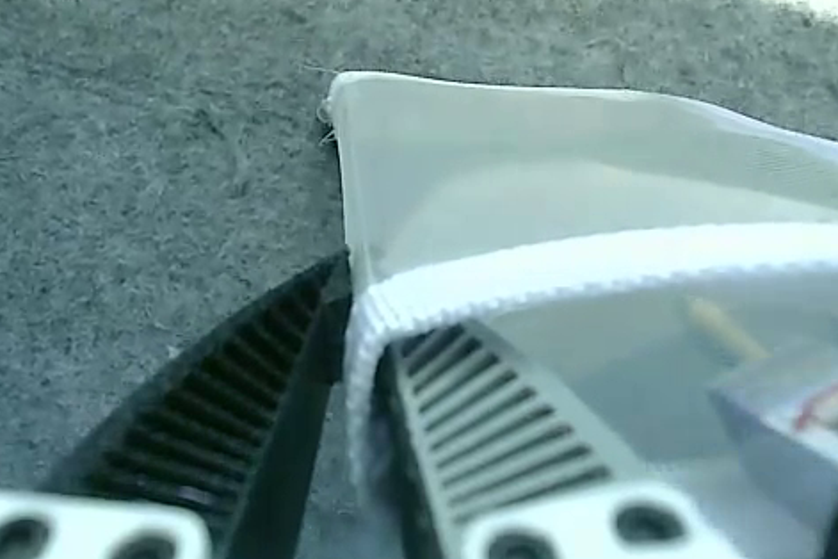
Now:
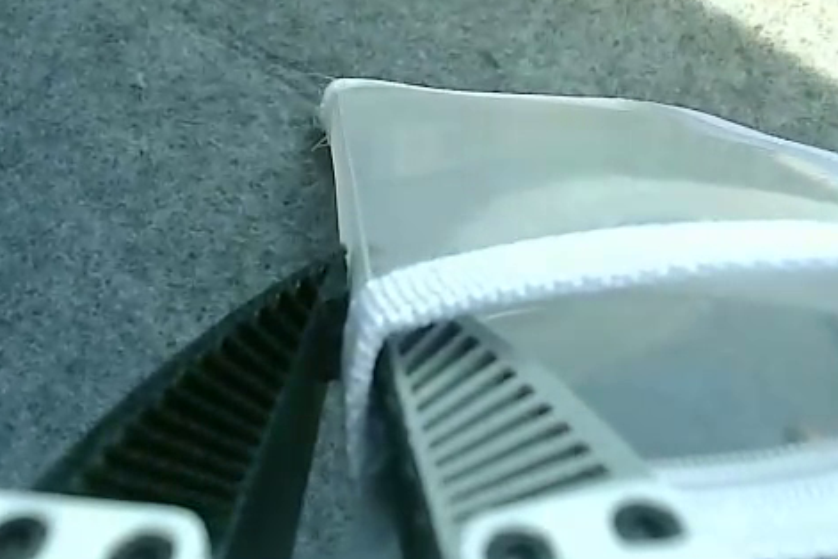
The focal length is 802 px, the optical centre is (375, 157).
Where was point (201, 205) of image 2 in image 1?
[41, 238]
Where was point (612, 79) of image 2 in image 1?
[420, 3]
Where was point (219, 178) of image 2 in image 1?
[52, 207]
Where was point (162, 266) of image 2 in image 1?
[16, 309]
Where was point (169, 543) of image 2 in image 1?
on the gripper
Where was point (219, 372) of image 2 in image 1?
on the gripper
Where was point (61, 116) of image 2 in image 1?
out of view
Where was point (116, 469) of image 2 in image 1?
on the gripper
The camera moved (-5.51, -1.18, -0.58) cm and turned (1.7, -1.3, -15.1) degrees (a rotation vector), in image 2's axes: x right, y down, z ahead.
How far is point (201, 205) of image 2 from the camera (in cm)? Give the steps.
In image 1: (41, 238)
Lens distortion: small
Corrected for the turn = (41, 238) rotated by (-1.7, 1.3, 15.1) degrees = (49, 174)
Shift in x = 49 - 201 = -152 px
Pixels from centre = 49 - 375 = -326 px
Depth = (focal length * move right - pixels from centre * move ahead) / shift = (802 * (-5.51) - (-326) * (-0.58)) / (-152) = (-4419.02 - 189.08) / (-152) = -4608.1 / (-152) = 30.3 cm
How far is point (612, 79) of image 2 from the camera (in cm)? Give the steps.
In image 1: (420, 3)
Lens distortion: small
Corrected for the turn = (420, 3) rotated by (-1.7, 1.3, 15.1) degrees = (473, 46)
Shift in x = 473 - 612 = -139 px
Pixels from centre = 473 - 375 = 98 px
Depth = (focal length * move right - pixels from centre * move ahead) / shift = (802 * (-5.51) - 98 * (-0.58)) / (-139) = (-4419.02 - (-56.84)) / (-139) = -4362.18 / (-139) = 31.4 cm
